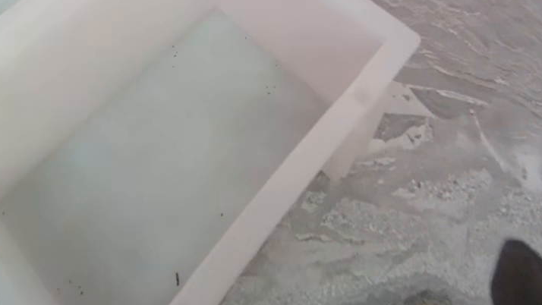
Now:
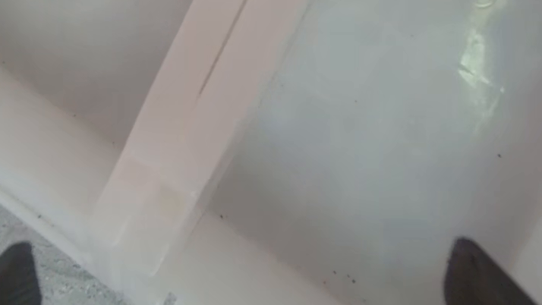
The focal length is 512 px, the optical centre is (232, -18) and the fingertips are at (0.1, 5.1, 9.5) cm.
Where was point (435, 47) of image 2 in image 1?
[197, 130]
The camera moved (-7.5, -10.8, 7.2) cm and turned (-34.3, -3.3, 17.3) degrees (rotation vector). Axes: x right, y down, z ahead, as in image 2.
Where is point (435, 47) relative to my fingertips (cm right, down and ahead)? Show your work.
Same point in image 1: (197, 130)
Lens distortion: small
Corrected for the turn = (197, 130) rotated by (34.3, 3.3, -17.3) degrees = (225, -182)
Shift in y = -182 − 47 = -229 px
Pixels from centre = -182 − (-18) = -164 px
Depth = (focal length × move down − pixels from centre × move ahead) / shift = (512 × (-10.8) − (-164) × 7.2) / (-229) = (-5529.6 − (-1180.8)) / (-229) = -4348.8 / (-229) = 19.0 cm
Right of the camera ≈ 7.5 cm
Down from the camera ≈ 2.2 cm
From the fingertips = (right, down, depth) − fingertips = (7.5, 2.2, 19.0) − (0.1, 5.1, 9.5) = (7.4, -2.9, 9.5) cm
Between the fingers? no
